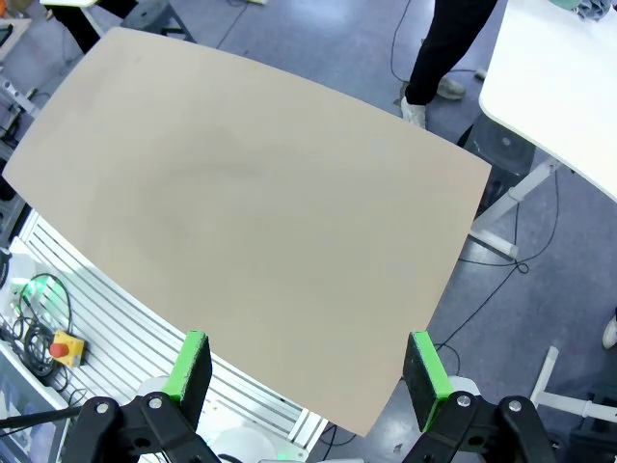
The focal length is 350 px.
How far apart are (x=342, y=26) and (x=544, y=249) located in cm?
175.5

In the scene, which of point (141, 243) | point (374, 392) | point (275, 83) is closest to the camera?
point (374, 392)

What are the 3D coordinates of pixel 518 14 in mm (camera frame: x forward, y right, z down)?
(819, 675, -722)

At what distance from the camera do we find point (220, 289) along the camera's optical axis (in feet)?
2.067

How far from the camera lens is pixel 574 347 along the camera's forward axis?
135.2 cm

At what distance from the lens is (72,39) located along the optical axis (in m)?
2.180

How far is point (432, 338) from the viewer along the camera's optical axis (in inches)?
56.64

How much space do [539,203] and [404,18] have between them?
1443 millimetres

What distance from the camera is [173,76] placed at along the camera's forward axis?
778 mm

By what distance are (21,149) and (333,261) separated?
96.3 centimetres

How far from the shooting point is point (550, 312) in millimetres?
1416

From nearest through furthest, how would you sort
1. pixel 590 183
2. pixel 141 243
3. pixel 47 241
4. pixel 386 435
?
pixel 141 243 → pixel 47 241 → pixel 386 435 → pixel 590 183

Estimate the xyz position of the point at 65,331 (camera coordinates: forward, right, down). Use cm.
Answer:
(75.3, -65.8, 25.1)

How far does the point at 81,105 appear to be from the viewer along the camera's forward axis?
0.783 m

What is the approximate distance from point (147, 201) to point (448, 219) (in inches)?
24.33

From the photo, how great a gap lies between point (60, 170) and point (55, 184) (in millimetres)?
41

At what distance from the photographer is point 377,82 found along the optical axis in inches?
69.91

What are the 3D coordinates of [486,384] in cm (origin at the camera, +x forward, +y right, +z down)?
(135.8, 80.5, 66.9)

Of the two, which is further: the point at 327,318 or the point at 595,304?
the point at 595,304

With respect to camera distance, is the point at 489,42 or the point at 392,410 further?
the point at 489,42

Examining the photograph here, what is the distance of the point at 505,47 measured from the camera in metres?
0.775

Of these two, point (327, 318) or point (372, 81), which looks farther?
point (372, 81)

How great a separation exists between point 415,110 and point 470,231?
65.4 centimetres
